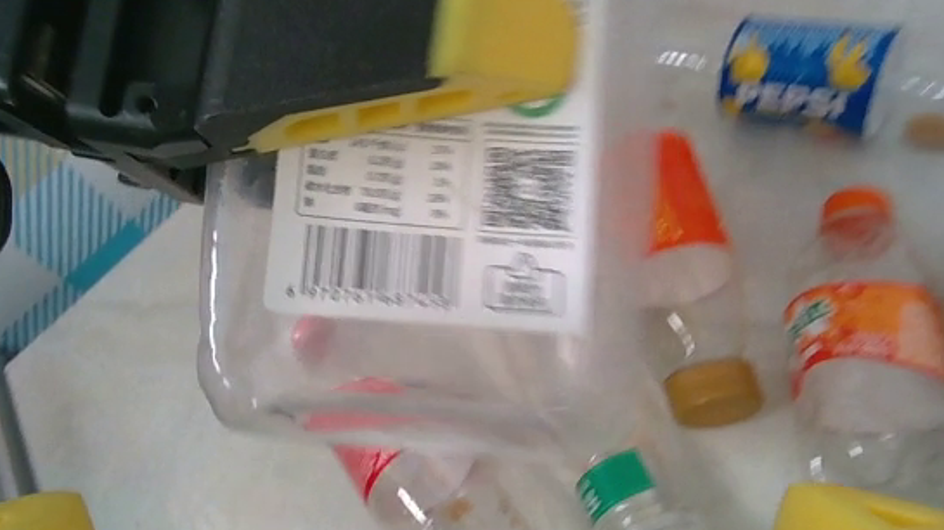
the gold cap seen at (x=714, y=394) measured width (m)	0.037
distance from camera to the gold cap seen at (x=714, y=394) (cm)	29.1
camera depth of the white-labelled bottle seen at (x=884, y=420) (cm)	24.9
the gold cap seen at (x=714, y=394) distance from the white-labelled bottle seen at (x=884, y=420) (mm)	62
